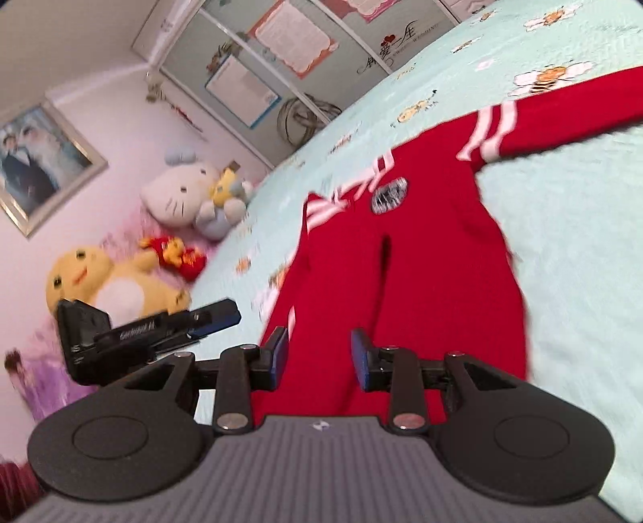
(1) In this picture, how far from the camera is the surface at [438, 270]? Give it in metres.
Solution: Maybe 0.226 m.
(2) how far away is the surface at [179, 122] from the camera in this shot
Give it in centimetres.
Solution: Around 208.1 cm.
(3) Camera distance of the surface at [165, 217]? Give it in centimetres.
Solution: I'd say 138.2 cm.
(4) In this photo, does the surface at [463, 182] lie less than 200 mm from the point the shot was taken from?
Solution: No.
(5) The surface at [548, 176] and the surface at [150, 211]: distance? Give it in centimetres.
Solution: Looks like 171.2 cm.
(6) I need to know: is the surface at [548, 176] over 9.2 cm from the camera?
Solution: Yes.
